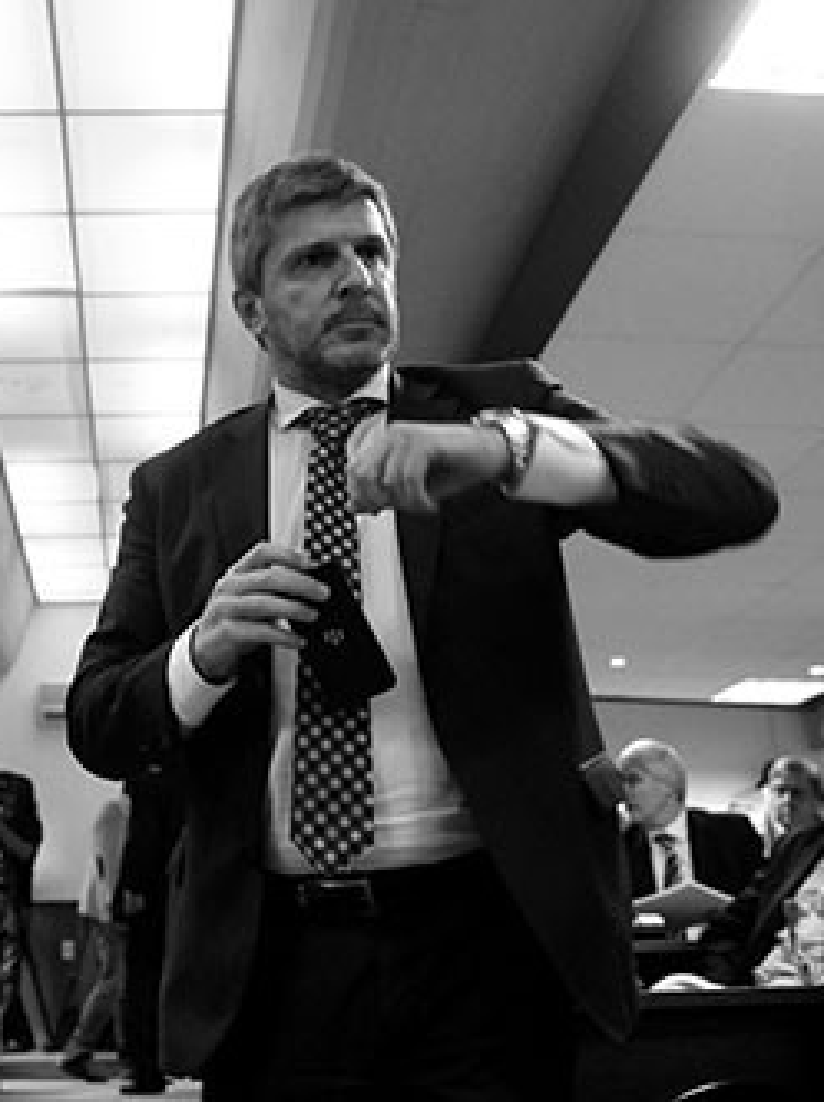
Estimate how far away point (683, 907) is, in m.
3.906
